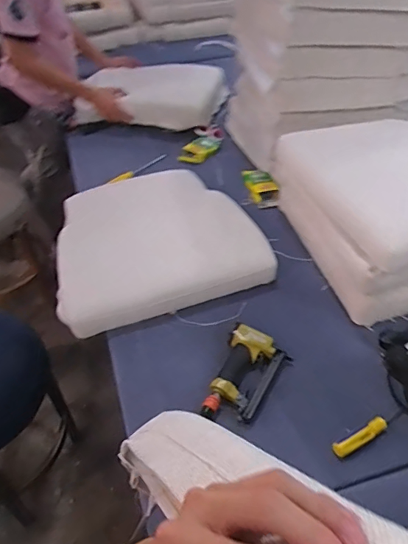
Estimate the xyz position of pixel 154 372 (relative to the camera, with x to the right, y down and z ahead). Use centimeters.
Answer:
(-10.9, 22.2, 101.3)

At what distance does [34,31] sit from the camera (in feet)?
4.900

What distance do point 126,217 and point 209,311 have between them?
34.5 centimetres

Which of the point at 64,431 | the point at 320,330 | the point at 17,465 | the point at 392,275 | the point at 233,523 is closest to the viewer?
the point at 233,523

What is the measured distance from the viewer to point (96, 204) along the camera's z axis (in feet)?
4.276

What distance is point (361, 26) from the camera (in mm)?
1259

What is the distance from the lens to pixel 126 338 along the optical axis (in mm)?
1062

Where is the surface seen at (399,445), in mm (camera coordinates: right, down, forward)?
(370, 329, 872)

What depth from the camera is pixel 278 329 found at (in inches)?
42.34

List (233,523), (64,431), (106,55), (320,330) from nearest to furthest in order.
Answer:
1. (233,523)
2. (320,330)
3. (64,431)
4. (106,55)

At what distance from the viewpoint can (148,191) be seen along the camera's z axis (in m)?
1.304

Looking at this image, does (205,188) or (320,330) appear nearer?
(320,330)

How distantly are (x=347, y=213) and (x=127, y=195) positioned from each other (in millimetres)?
594

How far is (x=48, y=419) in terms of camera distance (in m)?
1.793

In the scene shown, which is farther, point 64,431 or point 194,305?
point 64,431

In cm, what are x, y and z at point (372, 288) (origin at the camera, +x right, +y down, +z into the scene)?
(36.1, 3.7, 99.5)

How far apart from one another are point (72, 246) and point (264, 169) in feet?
2.137

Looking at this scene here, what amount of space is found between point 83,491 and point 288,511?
1.573 m

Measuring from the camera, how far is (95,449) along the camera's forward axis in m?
1.713

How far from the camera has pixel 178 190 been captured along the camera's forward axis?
1.353 meters

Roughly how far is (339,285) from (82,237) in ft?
2.221

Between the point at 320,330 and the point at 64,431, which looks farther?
the point at 64,431

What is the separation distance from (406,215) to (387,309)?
214mm
